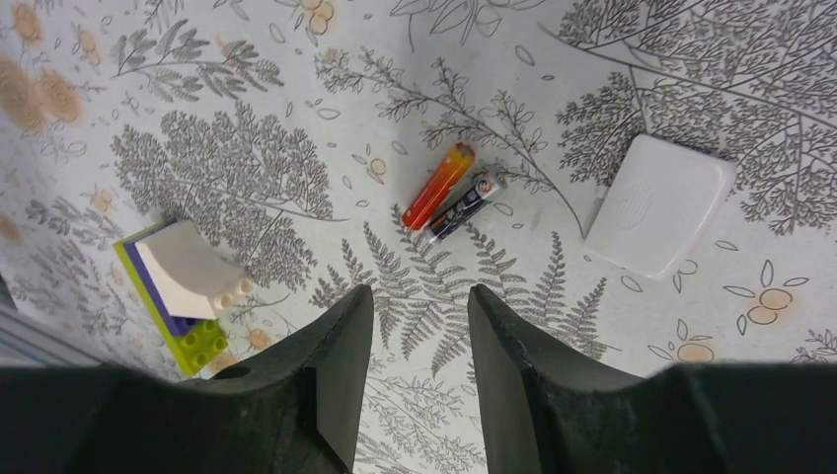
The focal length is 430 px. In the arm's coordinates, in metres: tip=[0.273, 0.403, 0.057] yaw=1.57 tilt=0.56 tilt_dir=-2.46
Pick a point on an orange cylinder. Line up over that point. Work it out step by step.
Orange cylinder: pixel (454, 165)
Where the gripper would land: (463, 236)
Offset right in the picture ~ -0.002 m
Offset up in the picture ~ 0.035 m
Picture right, in the arm's axes = (cos(yaw), sin(yaw)) = (cos(1.57), sin(1.57)) = (0.001, 1.000)
Picture up, in the arm's axes = (-sin(yaw), cos(yaw)) = (-1.000, 0.001)
Move = offset right * picture right + offset up * picture up = -0.002 * (0.001, 1.000) + 0.035 * (-1.000, 0.001) = (-0.035, -0.002) m
Target = tip + move = (0.273, 0.403) + (-0.035, -0.002) = (0.238, 0.401) m
Distance to move = sqrt((-0.035)**2 + (-0.002)**2) = 0.035 m
Already lined up (within 0.02 m)? 0.035 >= 0.02, so no
